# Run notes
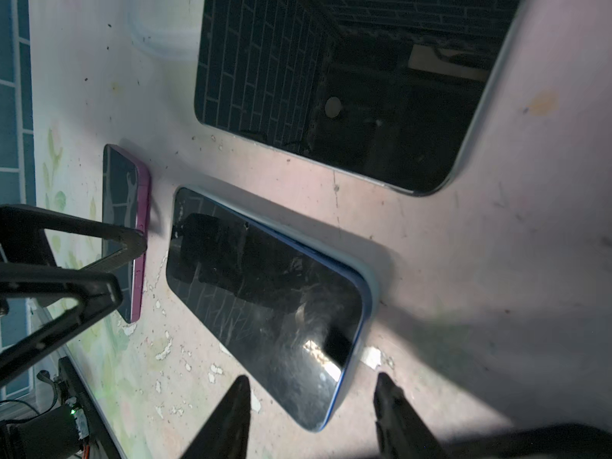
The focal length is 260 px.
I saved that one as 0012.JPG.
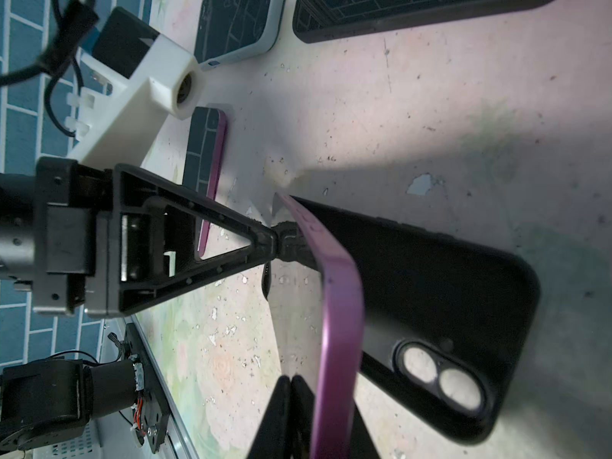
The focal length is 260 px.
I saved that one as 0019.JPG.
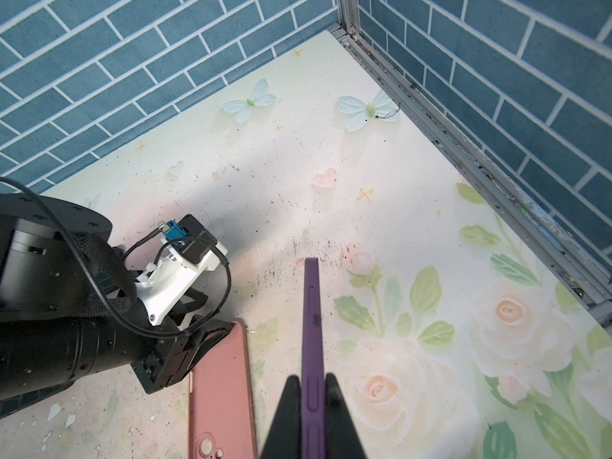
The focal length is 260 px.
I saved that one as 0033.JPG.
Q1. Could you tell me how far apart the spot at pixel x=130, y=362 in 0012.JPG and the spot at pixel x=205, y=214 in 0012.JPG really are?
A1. Approximately 22.2cm

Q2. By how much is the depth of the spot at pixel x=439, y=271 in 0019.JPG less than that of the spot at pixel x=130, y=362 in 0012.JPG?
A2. 15.8cm

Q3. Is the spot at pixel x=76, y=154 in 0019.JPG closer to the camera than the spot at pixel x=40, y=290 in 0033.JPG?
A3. Yes

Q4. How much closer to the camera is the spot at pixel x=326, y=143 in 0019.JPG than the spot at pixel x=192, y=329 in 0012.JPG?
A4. 2.7cm

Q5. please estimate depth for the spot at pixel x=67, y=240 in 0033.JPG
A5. Approximately 15.6cm

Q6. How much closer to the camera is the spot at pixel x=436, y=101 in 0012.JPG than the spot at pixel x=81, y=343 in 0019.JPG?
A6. 50.6cm

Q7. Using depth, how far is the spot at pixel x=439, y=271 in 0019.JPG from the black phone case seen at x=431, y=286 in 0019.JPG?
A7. Approximately 0.7cm

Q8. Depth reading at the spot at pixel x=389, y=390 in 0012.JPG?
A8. Approximately 7.9cm

